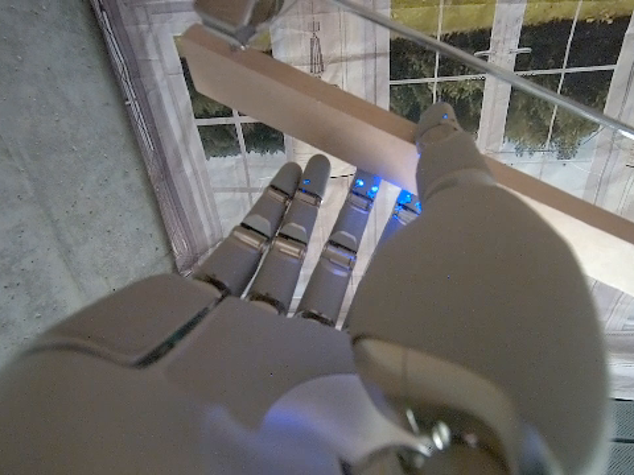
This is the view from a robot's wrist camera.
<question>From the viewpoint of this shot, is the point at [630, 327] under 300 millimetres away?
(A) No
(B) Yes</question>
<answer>A</answer>
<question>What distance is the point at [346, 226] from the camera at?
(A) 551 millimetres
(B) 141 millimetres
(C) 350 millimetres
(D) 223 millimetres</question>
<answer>B</answer>
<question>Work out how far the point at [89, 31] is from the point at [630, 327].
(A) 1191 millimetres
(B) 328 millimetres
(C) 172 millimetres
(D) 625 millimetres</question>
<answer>A</answer>
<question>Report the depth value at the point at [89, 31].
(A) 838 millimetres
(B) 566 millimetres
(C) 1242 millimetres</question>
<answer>B</answer>
